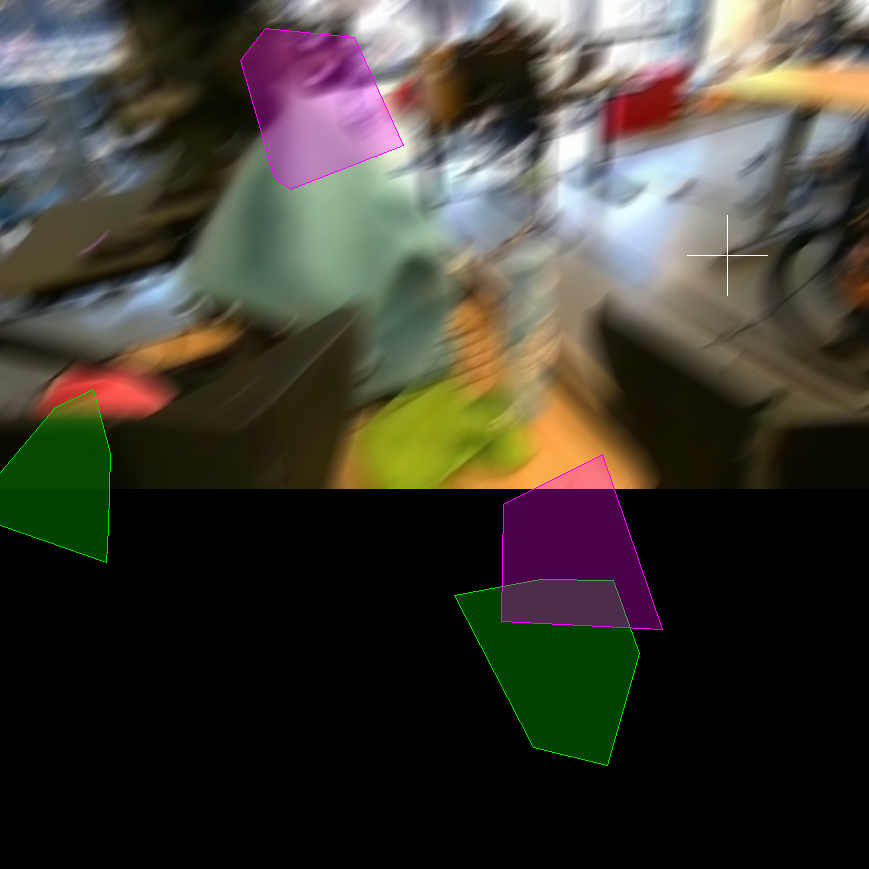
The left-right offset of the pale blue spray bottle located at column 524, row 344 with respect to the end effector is 3 inches to the right.
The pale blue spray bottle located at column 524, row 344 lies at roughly 20 inches from the camera.
